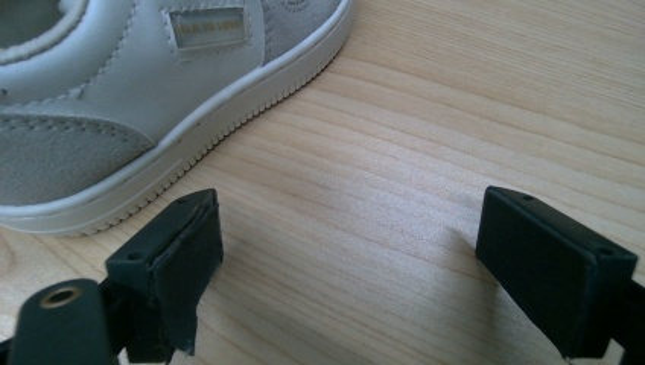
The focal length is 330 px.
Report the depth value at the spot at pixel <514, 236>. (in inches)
3.0in

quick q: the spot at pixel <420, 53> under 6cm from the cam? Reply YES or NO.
NO

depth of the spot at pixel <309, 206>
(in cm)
11.0cm

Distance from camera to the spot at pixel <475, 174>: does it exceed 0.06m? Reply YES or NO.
YES

